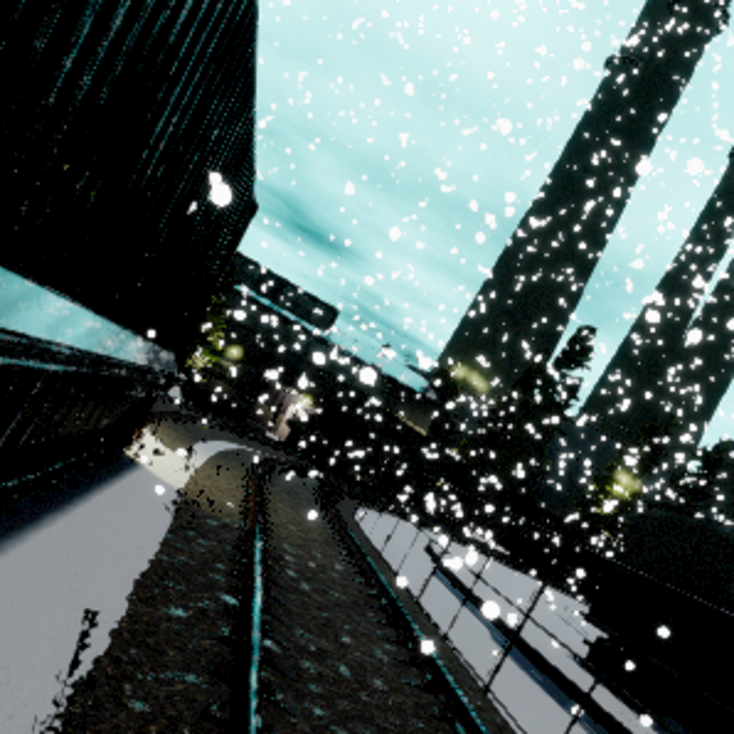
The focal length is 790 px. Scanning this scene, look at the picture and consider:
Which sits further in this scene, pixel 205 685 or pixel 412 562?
pixel 412 562

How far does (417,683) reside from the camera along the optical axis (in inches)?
281

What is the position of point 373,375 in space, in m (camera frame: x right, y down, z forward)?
(0.06, 0.14, 7.40)

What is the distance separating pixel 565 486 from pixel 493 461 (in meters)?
7.47

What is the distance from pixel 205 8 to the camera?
4.98m

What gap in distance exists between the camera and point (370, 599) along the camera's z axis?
412 inches

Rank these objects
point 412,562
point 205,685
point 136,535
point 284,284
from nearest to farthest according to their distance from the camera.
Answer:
point 205,685 < point 136,535 < point 412,562 < point 284,284

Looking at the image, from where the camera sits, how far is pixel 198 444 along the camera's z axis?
830 inches

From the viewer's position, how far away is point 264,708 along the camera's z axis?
185 inches

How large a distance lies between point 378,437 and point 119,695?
127 ft

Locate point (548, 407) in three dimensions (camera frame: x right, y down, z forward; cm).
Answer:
(1497, 386, 6542)

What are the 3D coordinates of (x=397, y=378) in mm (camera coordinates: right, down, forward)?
(2326, 1332, 59223)

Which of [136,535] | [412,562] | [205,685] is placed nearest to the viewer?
[205,685]

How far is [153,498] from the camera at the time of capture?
32.6 ft

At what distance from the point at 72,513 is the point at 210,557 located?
5.60 feet

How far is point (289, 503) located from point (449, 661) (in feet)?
26.7

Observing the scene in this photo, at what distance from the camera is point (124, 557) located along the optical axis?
665 cm

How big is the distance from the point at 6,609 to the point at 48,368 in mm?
1354

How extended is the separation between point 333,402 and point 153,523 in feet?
104

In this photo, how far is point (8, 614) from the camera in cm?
414

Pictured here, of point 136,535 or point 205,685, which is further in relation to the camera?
point 136,535

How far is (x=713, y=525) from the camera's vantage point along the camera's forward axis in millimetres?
14209

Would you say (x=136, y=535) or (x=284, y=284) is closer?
(x=136, y=535)
